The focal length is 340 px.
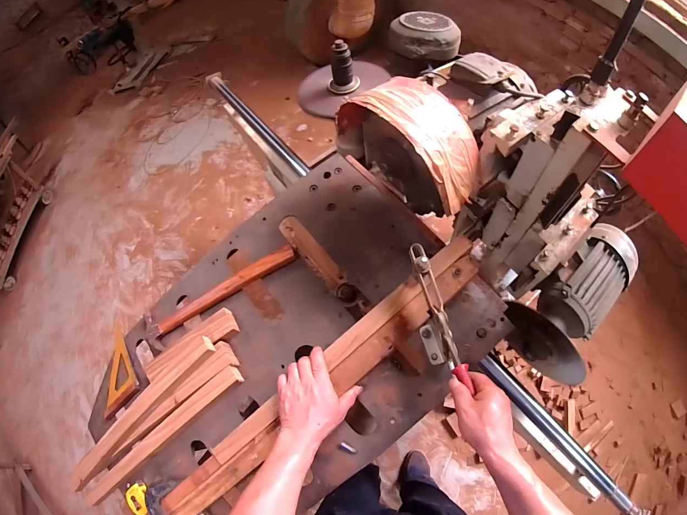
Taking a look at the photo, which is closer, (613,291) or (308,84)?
(613,291)

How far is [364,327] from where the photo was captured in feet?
1.712

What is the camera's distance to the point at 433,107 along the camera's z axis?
17.06 inches

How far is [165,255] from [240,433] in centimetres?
140.0

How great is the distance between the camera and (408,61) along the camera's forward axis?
2.720ft

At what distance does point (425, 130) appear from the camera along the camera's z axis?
423 millimetres

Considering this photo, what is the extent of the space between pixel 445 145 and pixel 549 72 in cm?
147.3

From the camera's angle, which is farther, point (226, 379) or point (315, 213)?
point (315, 213)

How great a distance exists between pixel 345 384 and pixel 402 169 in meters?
0.358

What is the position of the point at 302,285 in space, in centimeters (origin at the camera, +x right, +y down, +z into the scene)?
(-7.6, 5.1, 61.4)

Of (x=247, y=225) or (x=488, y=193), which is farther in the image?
(x=247, y=225)

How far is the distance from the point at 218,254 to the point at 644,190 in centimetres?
72.5

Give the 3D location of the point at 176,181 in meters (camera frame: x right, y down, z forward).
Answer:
(-1.007, -0.457, 1.798)

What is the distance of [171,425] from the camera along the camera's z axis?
0.514 m

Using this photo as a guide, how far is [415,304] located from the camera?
524mm

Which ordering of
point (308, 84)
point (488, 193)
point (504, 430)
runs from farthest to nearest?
point (308, 84)
point (488, 193)
point (504, 430)

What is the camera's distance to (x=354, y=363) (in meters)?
0.507

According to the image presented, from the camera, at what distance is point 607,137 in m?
0.338

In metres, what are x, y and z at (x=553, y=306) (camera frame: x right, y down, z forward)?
(0.417, 0.095, 0.574)

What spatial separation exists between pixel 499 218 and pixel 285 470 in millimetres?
617

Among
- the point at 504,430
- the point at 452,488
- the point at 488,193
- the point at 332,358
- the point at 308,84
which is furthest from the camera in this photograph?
the point at 452,488

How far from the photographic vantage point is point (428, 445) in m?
1.131

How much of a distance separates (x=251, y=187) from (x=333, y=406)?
1.443m
